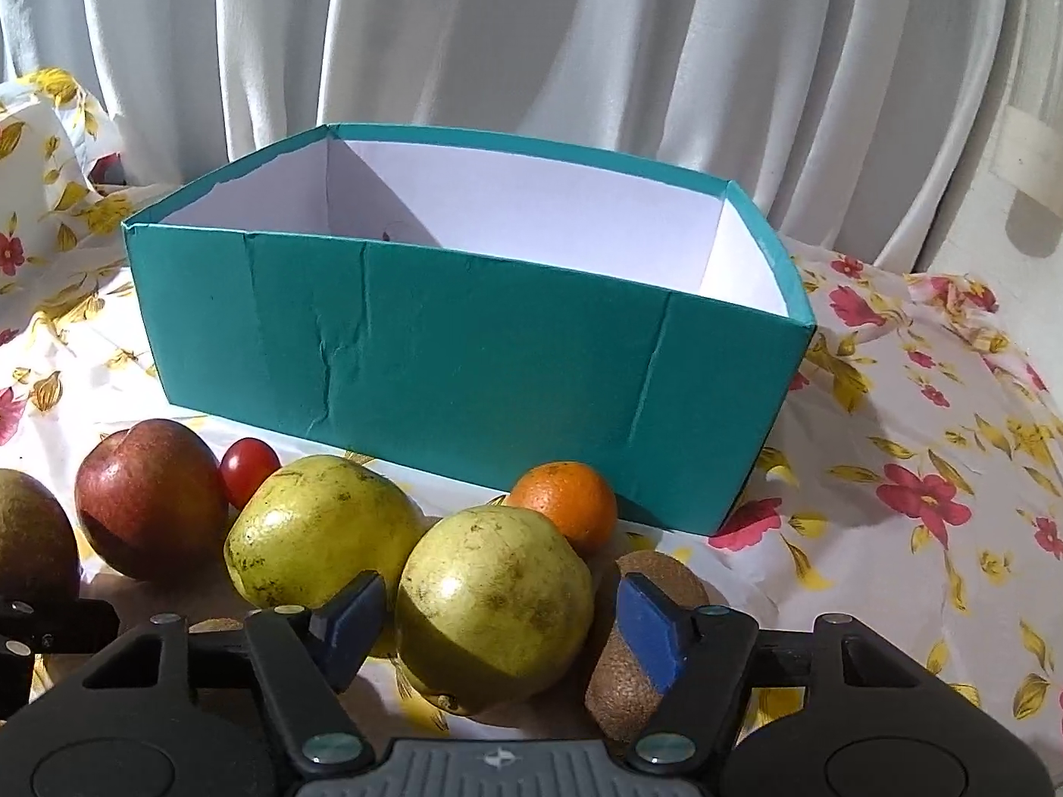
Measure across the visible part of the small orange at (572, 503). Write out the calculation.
Actual span ≈ 3.9 cm
Edges: (527, 472), (614, 531)
Span in pixels = √((614 − 527)² + (531 − 472)²) = 105 px
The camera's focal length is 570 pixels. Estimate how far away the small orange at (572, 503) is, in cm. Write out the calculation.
Depth = focal length × actual span / span in pixels = 570 × 3.9 / 105 = 21.2 cm
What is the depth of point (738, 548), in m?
0.228
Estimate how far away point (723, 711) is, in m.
0.062
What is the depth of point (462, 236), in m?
0.381
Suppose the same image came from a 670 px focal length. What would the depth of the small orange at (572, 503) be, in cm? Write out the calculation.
Depth = focal length × actual span / span in pixels = 670 × 3.9 / 105 = 24.9 cm
